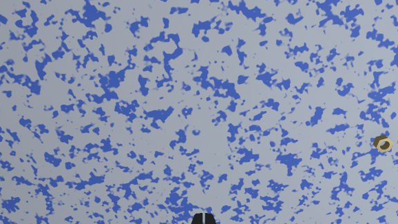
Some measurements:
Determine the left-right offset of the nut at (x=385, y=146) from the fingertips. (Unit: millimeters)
160 mm to the right
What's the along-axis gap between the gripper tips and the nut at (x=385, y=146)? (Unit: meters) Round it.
0.14 m
